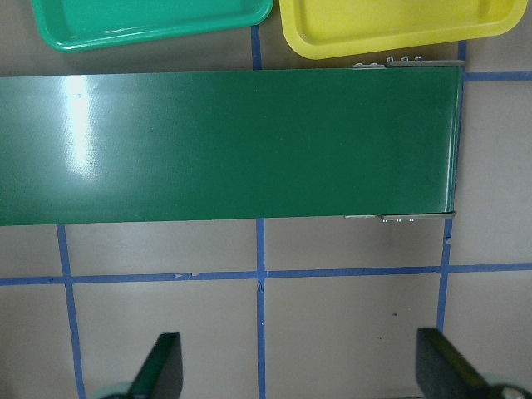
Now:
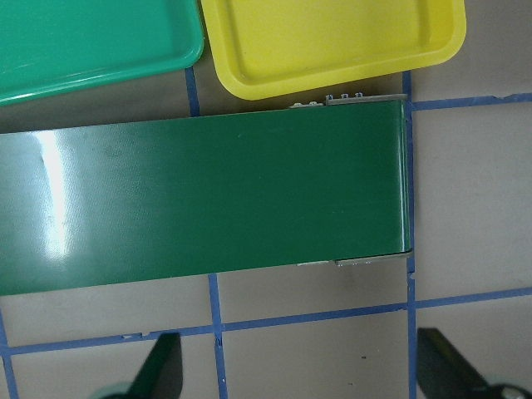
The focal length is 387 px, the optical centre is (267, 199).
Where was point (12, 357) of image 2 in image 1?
[73, 285]
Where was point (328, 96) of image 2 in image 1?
[389, 58]
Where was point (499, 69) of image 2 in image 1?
out of view
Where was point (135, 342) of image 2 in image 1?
[185, 281]
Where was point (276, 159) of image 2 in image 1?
[335, 115]
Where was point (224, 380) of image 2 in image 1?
[262, 323]
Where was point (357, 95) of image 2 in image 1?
[417, 59]
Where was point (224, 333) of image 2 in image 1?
[266, 280]
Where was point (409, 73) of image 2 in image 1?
[465, 44]
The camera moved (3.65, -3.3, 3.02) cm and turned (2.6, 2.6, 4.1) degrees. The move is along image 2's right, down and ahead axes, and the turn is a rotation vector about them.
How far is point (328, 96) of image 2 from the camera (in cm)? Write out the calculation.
Match in image 1: (389, 58)
Lens distortion: small
Without the rotation = (389, 58) rotated by (-2.6, -2.6, -4.1) degrees = (359, 72)
Parallax in x = 359 - 328 = 31 px
Pixels from centre = 359 - 267 = 92 px
Depth = (focal length × move right - pixels from centre × move ahead) / parallax = (387 × 3.65 - 92 × 3.02) / 31 = (1412.55 - 277.84) / 31 = 1134.71 / 31 = 36.6 cm
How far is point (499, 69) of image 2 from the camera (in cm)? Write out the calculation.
Match in image 1: out of view, so can't triangulate
Depth by eye ≈ 43.7 cm
